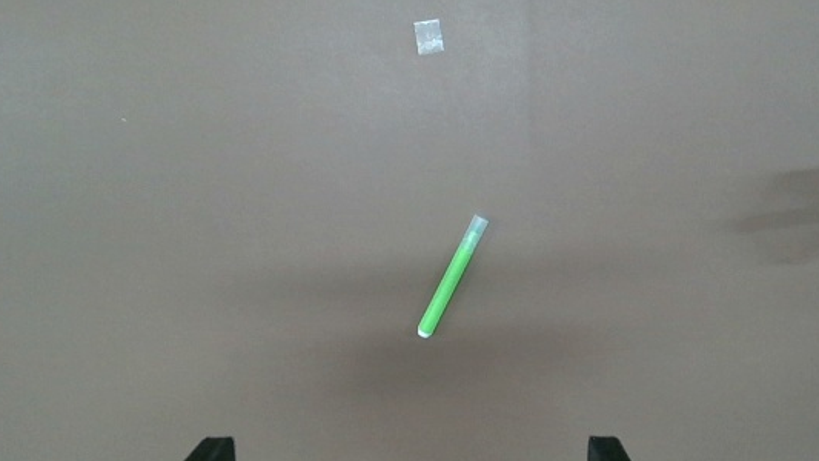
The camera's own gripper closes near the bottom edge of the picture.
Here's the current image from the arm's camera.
[request] lateral delta fingertips to the green pen
Reply in plain English.
[reply] I'd say 23mm right.
[request] How far to go forward till I'm level with the green pen? Reply in plain English.
[reply] 413mm.
